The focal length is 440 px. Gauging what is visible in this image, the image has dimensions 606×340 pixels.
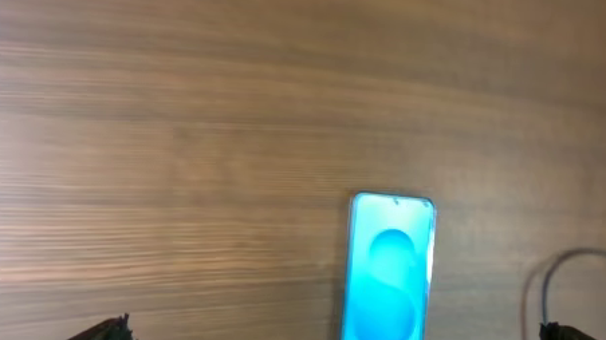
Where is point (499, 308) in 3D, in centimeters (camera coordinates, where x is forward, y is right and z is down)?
(36.0, 17.2, 12.2)

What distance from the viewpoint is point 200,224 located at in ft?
0.960

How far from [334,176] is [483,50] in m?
0.177

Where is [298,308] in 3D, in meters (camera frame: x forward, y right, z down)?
(0.308, -0.003, 0.099)

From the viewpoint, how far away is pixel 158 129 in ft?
0.947

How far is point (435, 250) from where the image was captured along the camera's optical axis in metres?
0.343

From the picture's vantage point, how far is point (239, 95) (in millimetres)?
304

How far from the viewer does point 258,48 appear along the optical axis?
31.0 cm

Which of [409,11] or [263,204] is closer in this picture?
[263,204]

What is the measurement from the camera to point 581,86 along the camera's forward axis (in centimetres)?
40.0

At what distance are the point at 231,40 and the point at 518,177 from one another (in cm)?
26.6

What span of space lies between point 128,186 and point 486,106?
0.286 meters

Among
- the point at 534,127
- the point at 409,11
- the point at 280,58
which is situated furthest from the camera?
the point at 534,127

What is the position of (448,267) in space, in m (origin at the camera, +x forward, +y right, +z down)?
(0.346, 0.120, 0.080)

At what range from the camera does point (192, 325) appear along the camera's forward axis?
288mm

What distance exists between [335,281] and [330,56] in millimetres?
166

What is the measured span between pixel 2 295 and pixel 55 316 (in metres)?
0.030

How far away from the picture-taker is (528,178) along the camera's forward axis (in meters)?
0.375

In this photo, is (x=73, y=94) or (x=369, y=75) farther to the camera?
(x=369, y=75)

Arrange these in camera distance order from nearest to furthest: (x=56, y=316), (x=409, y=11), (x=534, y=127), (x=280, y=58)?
(x=56, y=316)
(x=280, y=58)
(x=409, y=11)
(x=534, y=127)

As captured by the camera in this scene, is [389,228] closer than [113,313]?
No

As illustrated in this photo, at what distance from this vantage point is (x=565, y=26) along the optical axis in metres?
0.396

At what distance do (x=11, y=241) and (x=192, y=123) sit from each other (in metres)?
0.123
